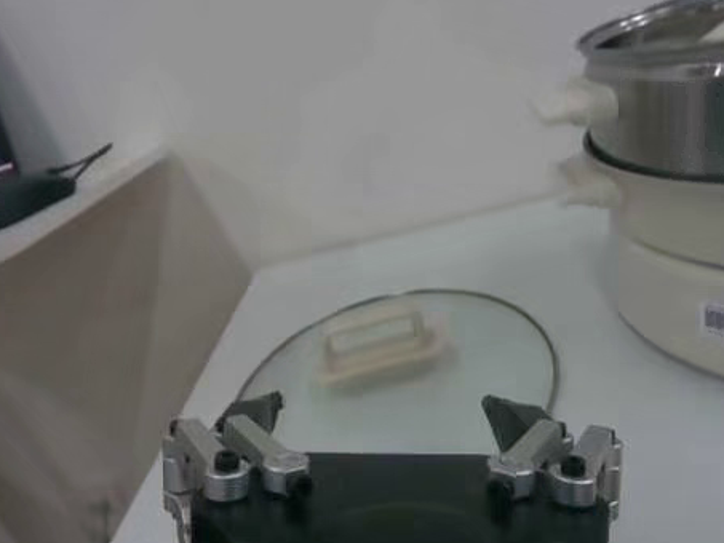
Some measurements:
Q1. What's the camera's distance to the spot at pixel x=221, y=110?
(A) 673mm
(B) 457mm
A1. A

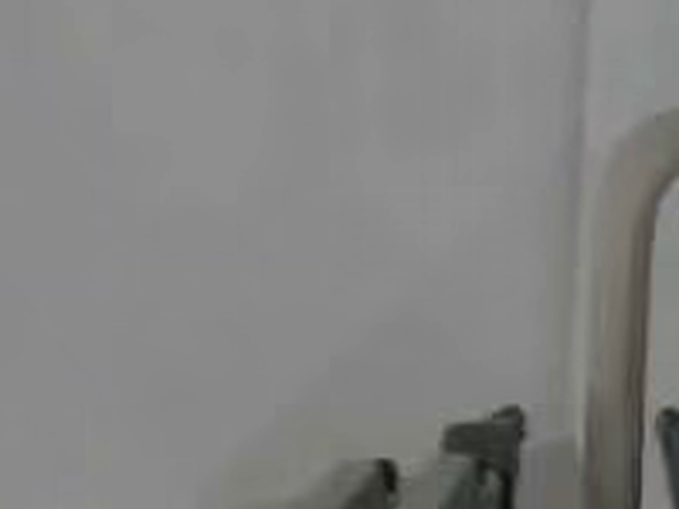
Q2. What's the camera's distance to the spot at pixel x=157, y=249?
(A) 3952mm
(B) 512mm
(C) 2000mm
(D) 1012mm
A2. B

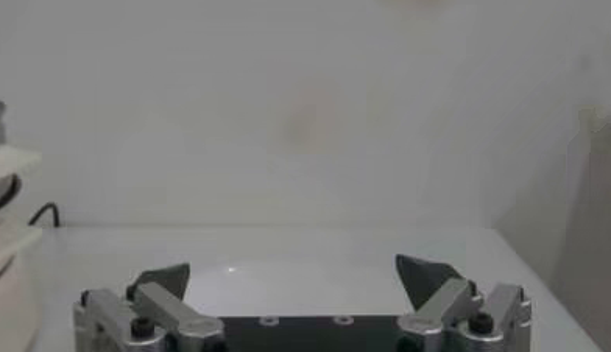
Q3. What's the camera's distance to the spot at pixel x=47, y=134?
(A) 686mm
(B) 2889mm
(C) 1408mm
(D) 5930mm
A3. A

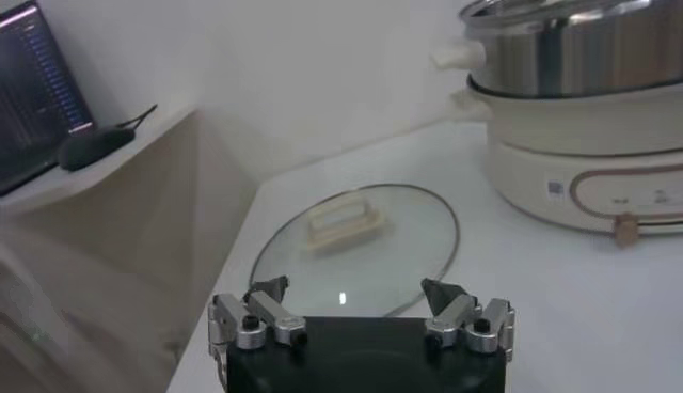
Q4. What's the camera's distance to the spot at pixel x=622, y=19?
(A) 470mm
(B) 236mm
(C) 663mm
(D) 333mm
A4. B

